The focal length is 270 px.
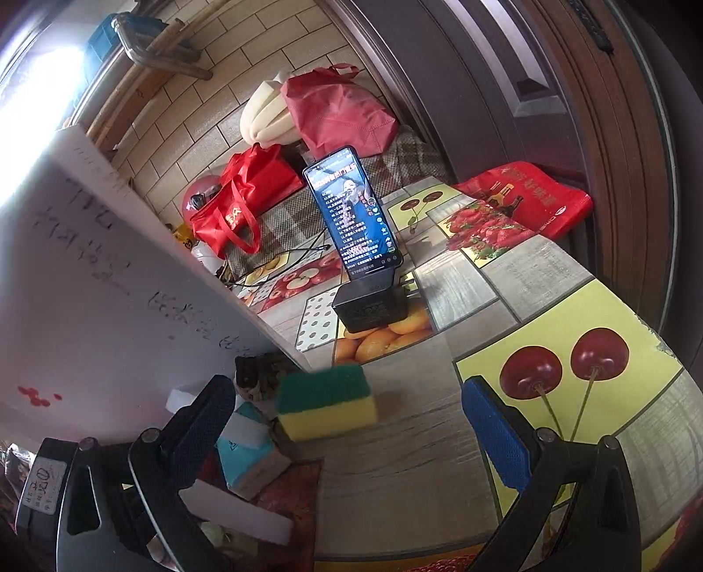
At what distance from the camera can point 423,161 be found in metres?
0.627

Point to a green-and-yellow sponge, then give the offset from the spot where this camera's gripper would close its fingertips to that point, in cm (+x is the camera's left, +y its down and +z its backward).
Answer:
(327, 407), offset (1.3, 2.7, -2.1)

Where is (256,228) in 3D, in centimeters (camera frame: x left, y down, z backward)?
(26.6, -20.5, -74.2)

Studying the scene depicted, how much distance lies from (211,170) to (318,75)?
0.557m

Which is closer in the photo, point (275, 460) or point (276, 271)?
point (275, 460)

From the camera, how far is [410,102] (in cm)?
62.7

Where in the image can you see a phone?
[352, 211]

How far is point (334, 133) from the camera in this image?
2.056 ft

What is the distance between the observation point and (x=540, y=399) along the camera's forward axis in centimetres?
11.4

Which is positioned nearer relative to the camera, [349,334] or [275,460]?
[275,460]

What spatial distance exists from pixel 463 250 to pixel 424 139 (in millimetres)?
596

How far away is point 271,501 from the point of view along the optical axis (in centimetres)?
14.7

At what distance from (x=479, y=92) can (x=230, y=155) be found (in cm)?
99.5

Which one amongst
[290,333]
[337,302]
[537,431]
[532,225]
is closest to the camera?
[537,431]

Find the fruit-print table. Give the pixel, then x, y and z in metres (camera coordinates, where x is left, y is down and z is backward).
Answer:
(505,308), at (-0.120, 0.008, -0.182)

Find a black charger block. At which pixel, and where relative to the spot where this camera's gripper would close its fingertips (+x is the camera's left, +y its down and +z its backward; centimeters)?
[371,308], offset (-2.1, -2.7, -12.3)

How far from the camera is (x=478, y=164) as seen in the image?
2.032 feet

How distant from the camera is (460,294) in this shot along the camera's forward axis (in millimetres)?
228

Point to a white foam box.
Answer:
(88, 282)

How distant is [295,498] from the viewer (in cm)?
14.3

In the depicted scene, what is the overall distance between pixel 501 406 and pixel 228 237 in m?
0.870

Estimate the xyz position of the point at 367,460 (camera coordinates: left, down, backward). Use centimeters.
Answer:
(-1.2, 10.1, -14.9)
